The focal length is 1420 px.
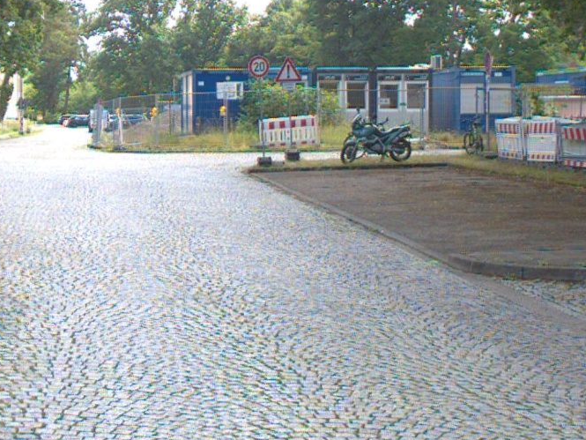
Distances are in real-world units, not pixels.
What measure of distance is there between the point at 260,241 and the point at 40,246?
3216 mm

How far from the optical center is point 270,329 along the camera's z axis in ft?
35.4

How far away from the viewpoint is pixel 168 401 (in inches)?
314

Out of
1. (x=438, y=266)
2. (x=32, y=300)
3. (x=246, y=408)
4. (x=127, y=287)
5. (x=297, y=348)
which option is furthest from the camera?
(x=438, y=266)

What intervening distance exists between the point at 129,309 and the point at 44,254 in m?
4.43

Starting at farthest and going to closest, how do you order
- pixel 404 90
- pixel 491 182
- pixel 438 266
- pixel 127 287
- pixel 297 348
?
pixel 404 90
pixel 491 182
pixel 438 266
pixel 127 287
pixel 297 348

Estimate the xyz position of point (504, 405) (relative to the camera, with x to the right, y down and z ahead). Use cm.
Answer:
(117, 98, 830)

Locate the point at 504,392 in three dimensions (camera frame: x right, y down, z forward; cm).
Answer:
(123, 96, 870)

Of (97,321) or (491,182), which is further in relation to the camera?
(491,182)

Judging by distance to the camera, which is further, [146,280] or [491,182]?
[491,182]

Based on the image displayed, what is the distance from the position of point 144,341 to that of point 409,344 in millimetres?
1912

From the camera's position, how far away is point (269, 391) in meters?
8.32

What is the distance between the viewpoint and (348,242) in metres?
18.6

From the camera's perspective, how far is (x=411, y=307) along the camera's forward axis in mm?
12538

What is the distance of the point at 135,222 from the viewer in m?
20.4

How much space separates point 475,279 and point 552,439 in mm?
7969

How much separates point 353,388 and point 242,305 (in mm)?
3568

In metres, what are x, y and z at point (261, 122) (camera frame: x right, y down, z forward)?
(-1.13, -3.31, 50.67)

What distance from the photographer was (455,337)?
10952mm

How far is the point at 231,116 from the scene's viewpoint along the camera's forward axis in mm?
57731

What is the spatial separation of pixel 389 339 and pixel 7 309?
9.63ft

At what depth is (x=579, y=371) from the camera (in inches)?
389

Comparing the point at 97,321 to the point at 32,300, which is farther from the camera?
the point at 32,300
